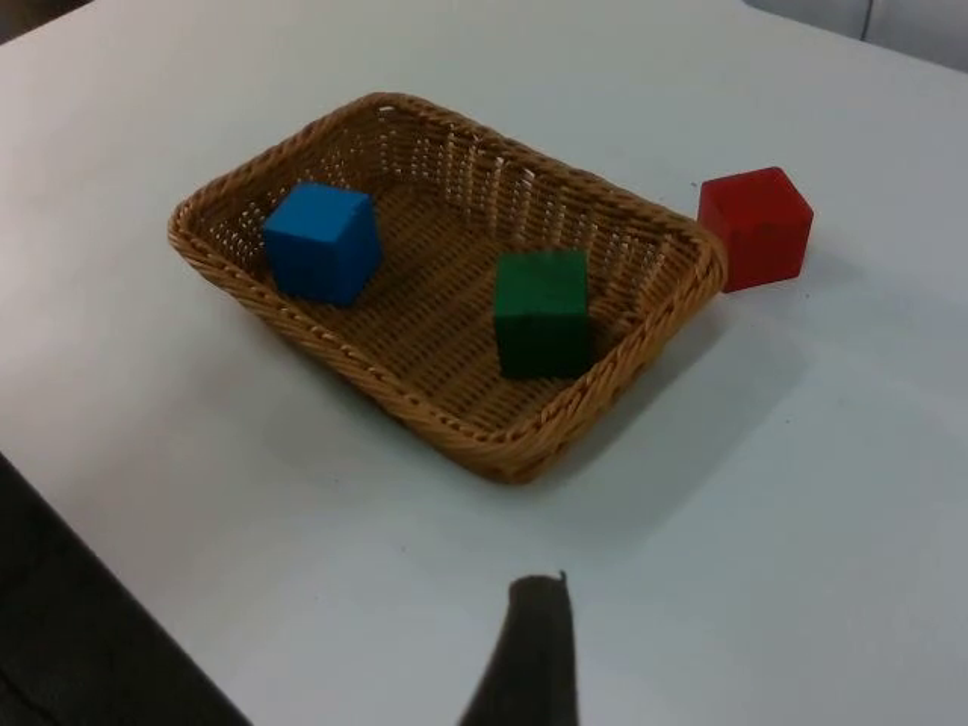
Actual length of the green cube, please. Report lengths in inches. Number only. 2.7
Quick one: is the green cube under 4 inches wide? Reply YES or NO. YES
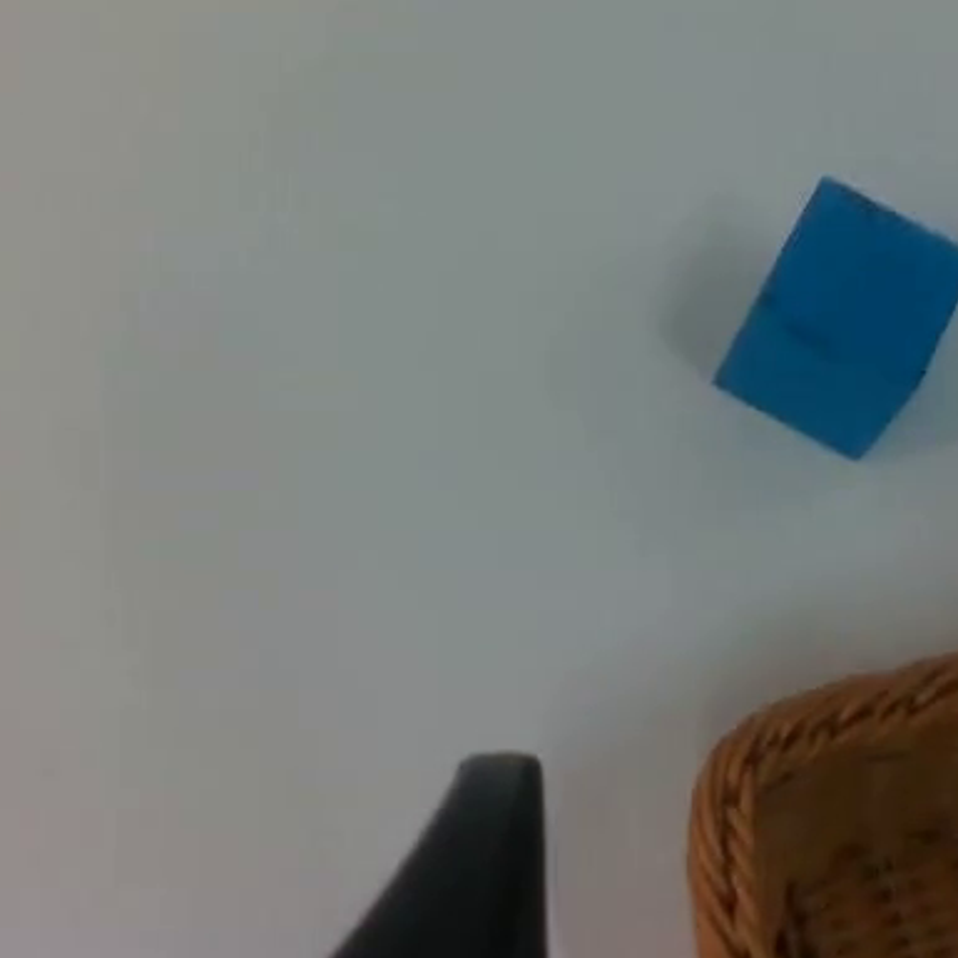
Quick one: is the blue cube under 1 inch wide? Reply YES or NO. NO
